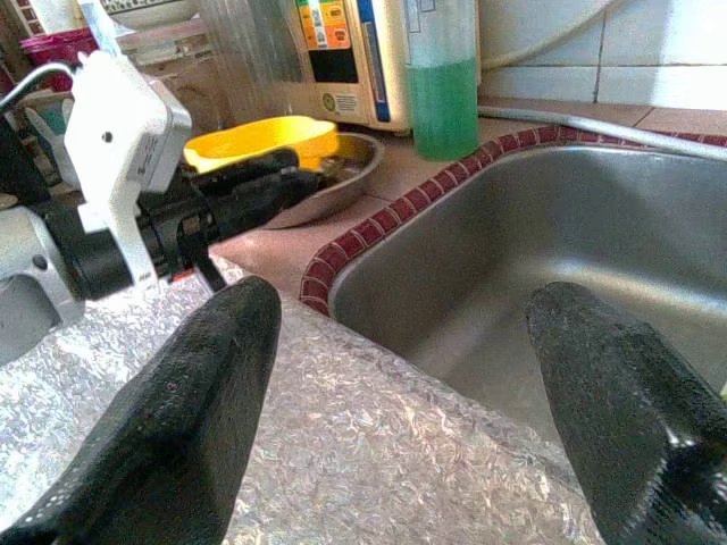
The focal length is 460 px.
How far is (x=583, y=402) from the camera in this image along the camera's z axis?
77 mm

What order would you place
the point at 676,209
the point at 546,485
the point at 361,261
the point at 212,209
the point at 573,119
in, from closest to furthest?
the point at 546,485, the point at 212,209, the point at 361,261, the point at 676,209, the point at 573,119

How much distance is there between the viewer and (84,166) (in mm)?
195

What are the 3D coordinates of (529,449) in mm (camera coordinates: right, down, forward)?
(56, 62, 152)

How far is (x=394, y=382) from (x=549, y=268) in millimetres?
337

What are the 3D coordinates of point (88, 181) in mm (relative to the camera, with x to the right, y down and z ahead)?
(-119, -37, 195)

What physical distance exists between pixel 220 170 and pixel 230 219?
0.036 metres

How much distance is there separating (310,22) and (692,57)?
0.353m

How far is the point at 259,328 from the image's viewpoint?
88mm

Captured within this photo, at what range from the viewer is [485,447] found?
0.153m

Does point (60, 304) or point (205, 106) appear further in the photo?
point (205, 106)

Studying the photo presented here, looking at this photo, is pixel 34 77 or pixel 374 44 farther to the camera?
pixel 374 44

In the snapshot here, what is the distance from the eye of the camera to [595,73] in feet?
1.503

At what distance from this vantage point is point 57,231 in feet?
0.663

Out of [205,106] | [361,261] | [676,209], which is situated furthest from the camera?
[205,106]

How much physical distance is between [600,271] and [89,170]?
0.437m

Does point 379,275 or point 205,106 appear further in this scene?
point 205,106

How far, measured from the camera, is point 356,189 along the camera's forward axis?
36.3 centimetres

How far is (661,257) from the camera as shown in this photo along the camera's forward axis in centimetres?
40.7

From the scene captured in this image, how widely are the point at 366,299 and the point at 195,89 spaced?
29.8cm

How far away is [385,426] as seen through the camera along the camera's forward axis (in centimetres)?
17.0

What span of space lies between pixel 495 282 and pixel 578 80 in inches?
9.07

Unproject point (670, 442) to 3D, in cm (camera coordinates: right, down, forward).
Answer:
(3.9, 2.2, 5.7)
